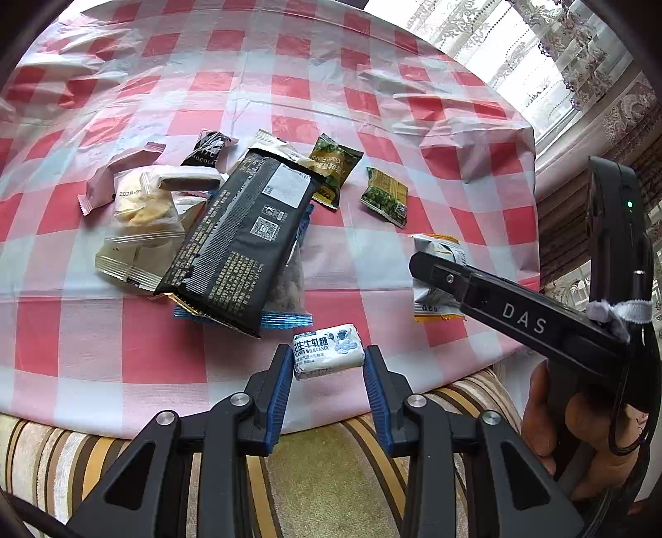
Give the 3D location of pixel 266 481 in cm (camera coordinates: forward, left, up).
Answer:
(9.2, 2.8, -9.2)

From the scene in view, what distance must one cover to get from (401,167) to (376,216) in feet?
0.37

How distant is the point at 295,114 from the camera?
260 millimetres

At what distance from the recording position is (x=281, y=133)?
0.24 metres

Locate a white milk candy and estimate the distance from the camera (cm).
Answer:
(328, 352), 11.5 cm

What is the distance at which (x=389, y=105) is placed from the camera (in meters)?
0.33

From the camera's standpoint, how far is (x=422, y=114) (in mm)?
327

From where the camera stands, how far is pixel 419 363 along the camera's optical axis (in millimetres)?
187

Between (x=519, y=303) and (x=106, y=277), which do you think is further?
(x=106, y=277)

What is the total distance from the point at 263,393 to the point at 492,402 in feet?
0.60

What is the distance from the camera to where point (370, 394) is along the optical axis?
0.10 m

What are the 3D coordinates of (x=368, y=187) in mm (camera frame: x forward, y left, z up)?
(228, -40, 94)

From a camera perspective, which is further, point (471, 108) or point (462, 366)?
point (471, 108)

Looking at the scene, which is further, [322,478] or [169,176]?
[169,176]

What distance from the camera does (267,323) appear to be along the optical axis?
146 millimetres

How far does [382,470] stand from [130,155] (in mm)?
273

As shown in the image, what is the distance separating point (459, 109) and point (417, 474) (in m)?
0.46

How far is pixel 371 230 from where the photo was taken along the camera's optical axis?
22.4 cm
